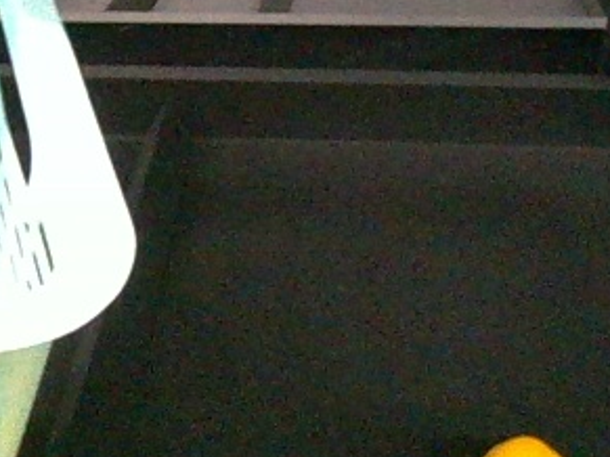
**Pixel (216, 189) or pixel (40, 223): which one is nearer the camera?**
pixel (40, 223)

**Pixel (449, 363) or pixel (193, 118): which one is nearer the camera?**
pixel (449, 363)

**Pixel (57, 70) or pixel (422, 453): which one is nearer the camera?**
pixel (57, 70)

